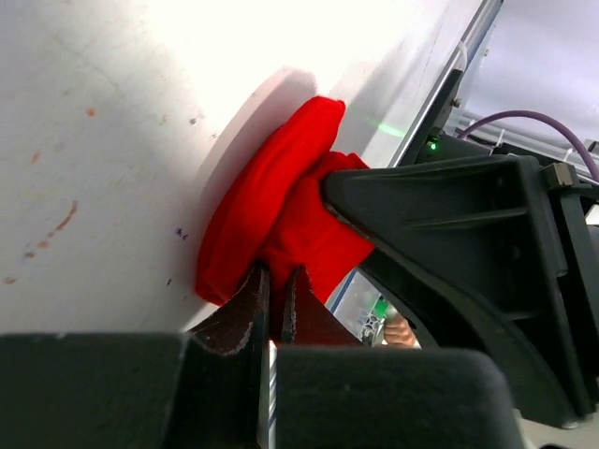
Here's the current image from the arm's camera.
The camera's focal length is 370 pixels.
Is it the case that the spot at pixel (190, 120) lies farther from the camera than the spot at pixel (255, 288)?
no
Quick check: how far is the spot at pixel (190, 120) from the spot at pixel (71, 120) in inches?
1.2 inches
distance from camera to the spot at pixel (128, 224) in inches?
3.4 inches
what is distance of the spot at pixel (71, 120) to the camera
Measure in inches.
2.5 inches
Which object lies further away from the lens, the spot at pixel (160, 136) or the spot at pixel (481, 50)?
the spot at pixel (481, 50)
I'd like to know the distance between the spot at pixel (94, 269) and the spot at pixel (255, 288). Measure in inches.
1.8 inches
